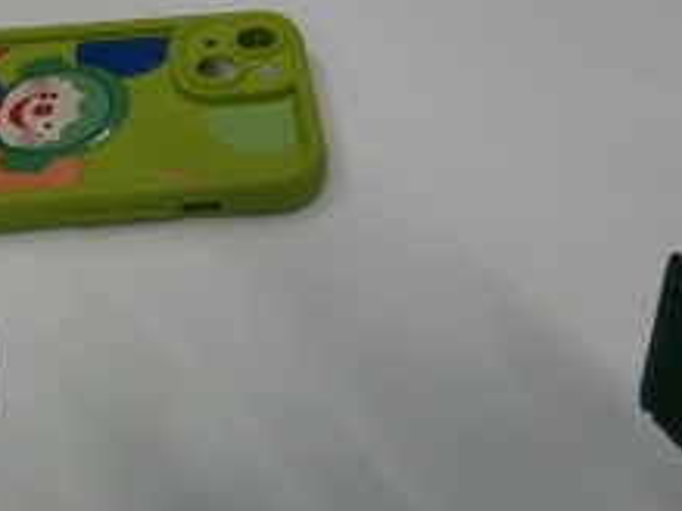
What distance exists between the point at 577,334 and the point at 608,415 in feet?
0.065

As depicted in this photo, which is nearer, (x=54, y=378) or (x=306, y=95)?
(x=54, y=378)

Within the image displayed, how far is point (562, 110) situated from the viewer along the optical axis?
0.704ft

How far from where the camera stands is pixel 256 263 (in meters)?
0.173

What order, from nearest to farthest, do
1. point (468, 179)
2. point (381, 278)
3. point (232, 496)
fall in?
point (232, 496)
point (381, 278)
point (468, 179)

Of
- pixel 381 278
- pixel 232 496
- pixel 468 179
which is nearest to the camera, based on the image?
pixel 232 496

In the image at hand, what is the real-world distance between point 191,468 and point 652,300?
11.6 cm

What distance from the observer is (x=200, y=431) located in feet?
0.479

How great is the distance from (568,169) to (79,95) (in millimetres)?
142

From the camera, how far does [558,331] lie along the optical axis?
0.553ft

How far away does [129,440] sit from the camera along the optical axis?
0.143 metres

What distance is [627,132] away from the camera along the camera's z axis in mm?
211

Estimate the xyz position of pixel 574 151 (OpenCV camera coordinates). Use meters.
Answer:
(0.066, -0.030, 0.205)

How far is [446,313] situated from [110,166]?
0.308 ft

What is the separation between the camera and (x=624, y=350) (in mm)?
167

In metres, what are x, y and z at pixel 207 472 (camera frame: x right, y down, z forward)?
(-0.028, 0.045, 0.141)

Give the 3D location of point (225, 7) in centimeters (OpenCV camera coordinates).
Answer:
(-4.1, -8.9, 23.5)

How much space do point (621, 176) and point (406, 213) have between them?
0.063m

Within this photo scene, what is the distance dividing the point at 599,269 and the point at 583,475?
54 mm

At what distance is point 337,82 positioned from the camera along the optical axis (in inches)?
8.50

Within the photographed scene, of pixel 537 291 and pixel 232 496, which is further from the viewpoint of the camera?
pixel 537 291

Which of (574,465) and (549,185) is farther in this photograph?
(549,185)

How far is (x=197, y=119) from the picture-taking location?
18.7 centimetres
